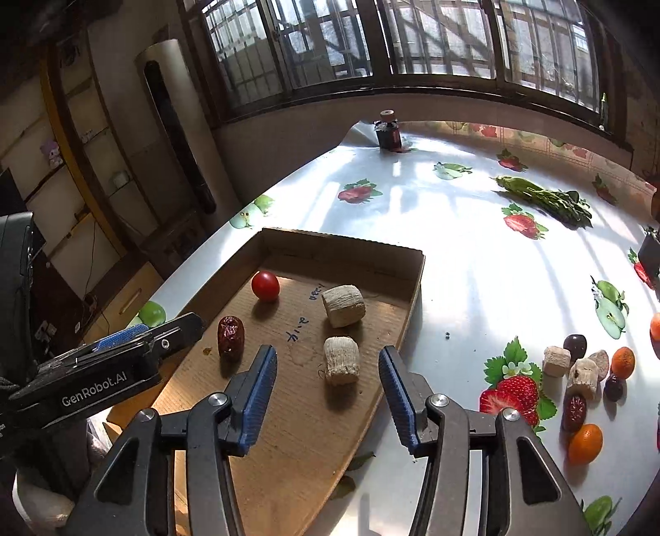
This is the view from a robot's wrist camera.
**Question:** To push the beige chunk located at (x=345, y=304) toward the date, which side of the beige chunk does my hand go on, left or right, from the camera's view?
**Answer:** Right.

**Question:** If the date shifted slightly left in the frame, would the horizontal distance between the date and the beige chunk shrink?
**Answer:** No.

